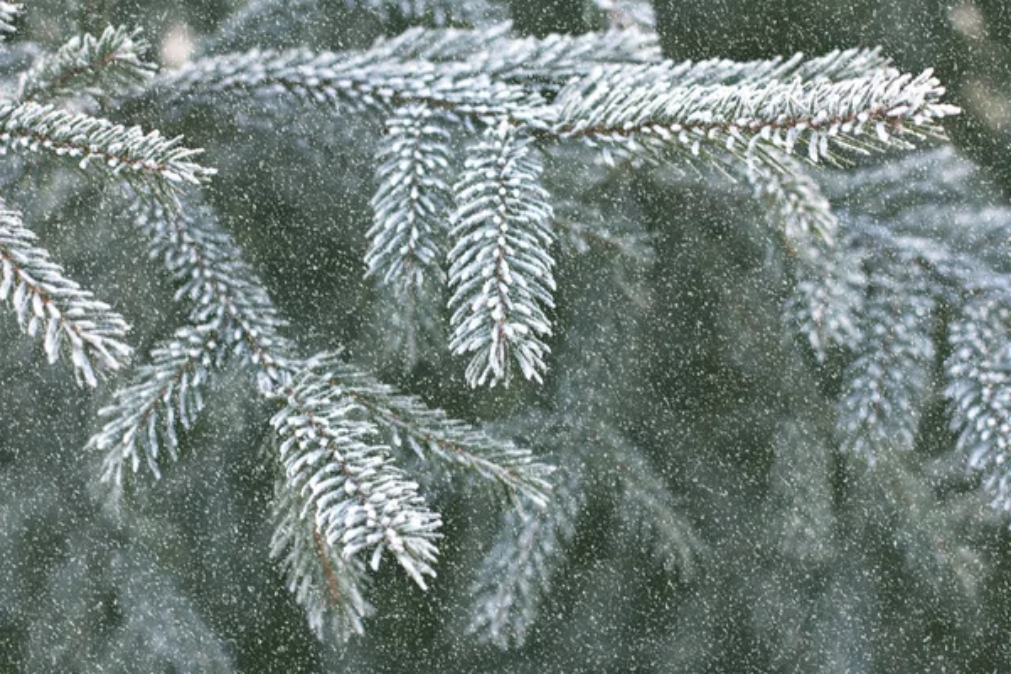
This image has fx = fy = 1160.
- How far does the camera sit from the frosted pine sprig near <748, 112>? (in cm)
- Around 34.7 cm
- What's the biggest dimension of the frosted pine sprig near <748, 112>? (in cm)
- Around 12.0 cm
